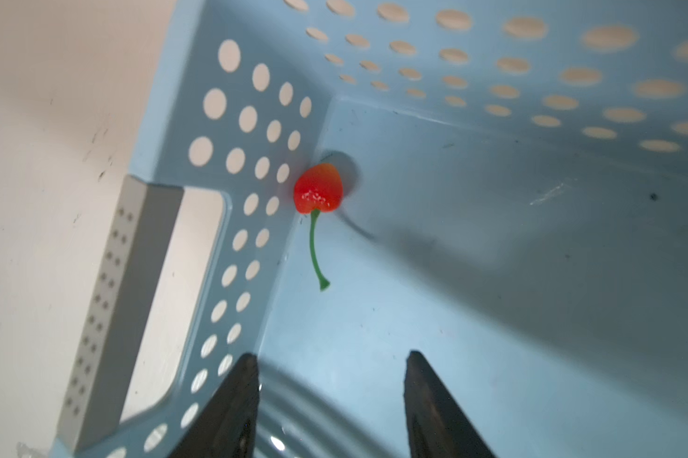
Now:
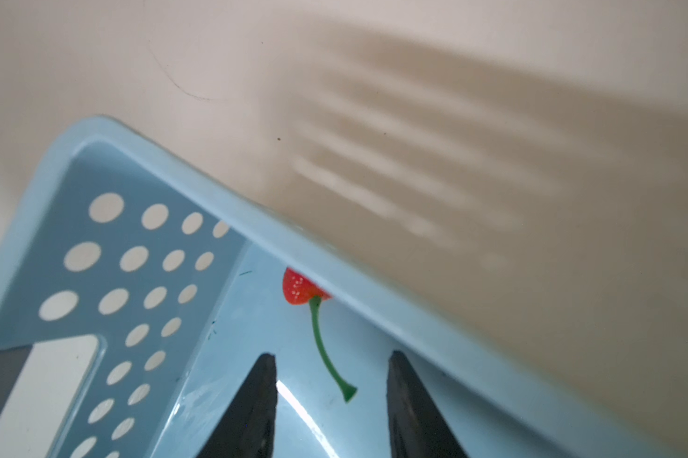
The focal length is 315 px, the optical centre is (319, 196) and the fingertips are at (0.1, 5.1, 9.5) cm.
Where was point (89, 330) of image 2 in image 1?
[220, 186]
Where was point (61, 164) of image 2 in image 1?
out of view
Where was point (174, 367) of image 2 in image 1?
[276, 248]
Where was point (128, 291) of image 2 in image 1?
[244, 153]
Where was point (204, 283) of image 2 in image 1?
[293, 165]
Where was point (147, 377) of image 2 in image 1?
[258, 254]
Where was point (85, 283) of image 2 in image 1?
[217, 134]
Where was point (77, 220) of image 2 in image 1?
[210, 63]
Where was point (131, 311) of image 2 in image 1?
[246, 176]
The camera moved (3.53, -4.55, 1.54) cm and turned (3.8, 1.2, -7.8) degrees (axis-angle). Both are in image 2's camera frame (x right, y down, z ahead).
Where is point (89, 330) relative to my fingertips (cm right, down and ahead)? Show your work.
In image 1: (220, 186)
Lens distortion: small
Corrected for the turn = (220, 186) rotated by (-3.8, -1.2, 7.8) degrees = (214, 193)
Disparity in y = 193 − 330 = -137 px
Pixels from centre = 193 − 196 = -3 px
Depth = (focal length × move down − pixels from centre × move ahead) ÷ disparity = (315 × (-4.55) − (-3) × 1.54) ÷ (-137) = (-1433.25 − (-4.62)) ÷ (-137) = -1428.63 ÷ (-137) = 10.4 cm
Right of the camera ≈ -7.6 cm
Down from the camera ≈ 4.2 cm
Offset = (right, down, depth) − fingertips = (-7.6, 4.2, 10.4) − (0.1, 5.1, 9.5) = (-7.7, -0.9, 0.9) cm
Is that point where the fingertips would close? no
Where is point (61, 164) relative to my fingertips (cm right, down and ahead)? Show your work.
In image 1: out of view, so can't triangulate
Depth ≈ 8.2 cm
Right of the camera = (x − centre x) × depth ÷ focal length = (61 − 319) × 8.2 ÷ 315 = -6.7 cm
Down from the camera = (y − centre y) × depth ÷ focal length = (164 − 196) × 8.2 ÷ 315 = -0.8 cm
Offset = (right, down, depth) − fingertips = (-6.7, -0.8, 8.2) − (0.1, 5.1, 9.5) = (-6.8, -5.9, -1.3) cm
Is that point where the fingertips would close? no
